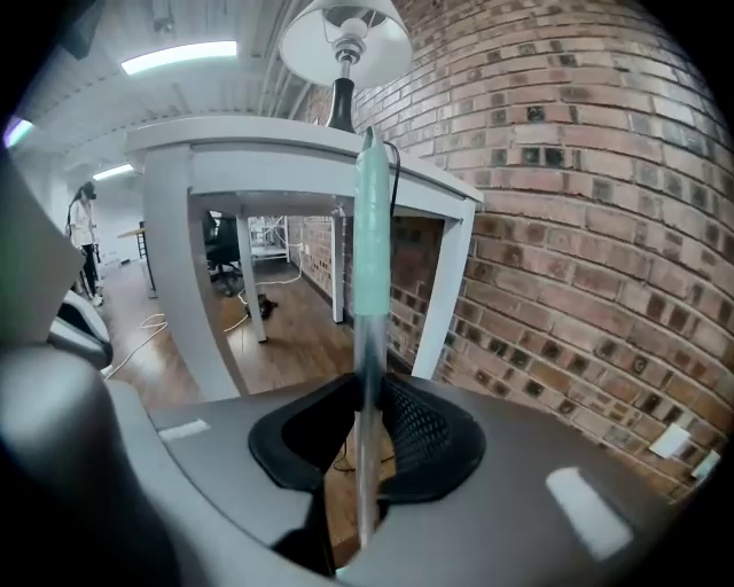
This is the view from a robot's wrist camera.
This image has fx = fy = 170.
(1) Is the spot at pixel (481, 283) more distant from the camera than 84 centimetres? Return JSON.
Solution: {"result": false}
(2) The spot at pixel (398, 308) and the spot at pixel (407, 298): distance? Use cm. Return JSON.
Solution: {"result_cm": 8}
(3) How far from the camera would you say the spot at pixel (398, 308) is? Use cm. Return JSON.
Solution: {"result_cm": 73}
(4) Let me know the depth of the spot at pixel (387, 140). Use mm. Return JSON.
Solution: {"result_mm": 601}
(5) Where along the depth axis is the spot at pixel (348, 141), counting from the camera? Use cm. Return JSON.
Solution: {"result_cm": 16}
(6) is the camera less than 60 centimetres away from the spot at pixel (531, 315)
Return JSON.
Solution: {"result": true}
